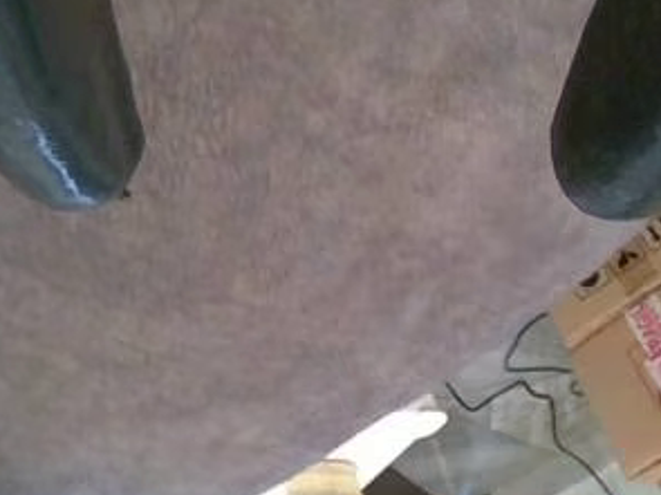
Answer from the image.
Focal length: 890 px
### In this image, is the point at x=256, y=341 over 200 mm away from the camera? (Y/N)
Y.

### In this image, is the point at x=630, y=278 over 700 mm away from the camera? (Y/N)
Y.

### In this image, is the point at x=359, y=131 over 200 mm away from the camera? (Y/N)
Y.

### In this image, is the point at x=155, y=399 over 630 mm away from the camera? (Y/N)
N.

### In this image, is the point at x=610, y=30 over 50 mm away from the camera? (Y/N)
Y.

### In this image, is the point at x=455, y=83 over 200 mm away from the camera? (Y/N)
Y.

